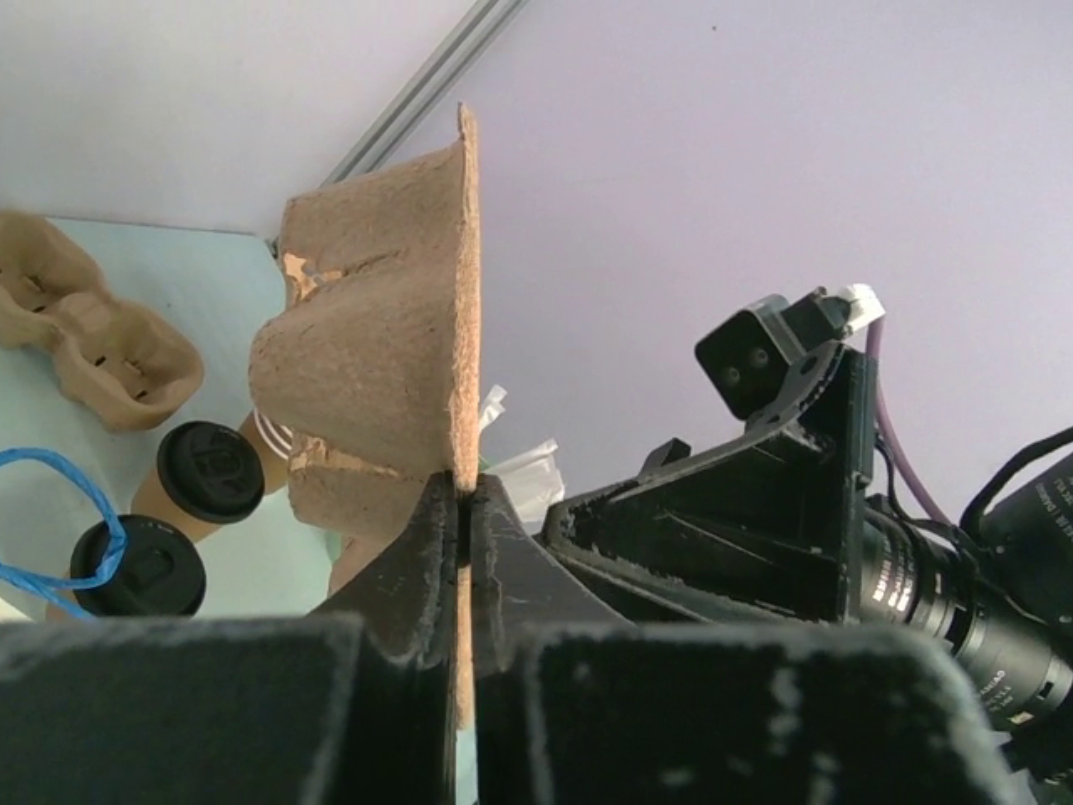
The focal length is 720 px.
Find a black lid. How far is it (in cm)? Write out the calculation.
Location: (207, 462)
Edges: (159, 455), (262, 489)
Apparent size = √((262 − 159)² + (489 − 455)²) = 108 px
Real size ≈ 8.3 cm
Depth = focal length × real size / apparent size = 720 × 8.3 / 108 = 55.3 cm
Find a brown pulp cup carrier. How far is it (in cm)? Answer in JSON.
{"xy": [19, 277], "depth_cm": 61.9}
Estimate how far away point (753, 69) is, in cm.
68.7
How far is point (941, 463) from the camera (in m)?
0.651
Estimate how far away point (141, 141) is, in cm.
70.0
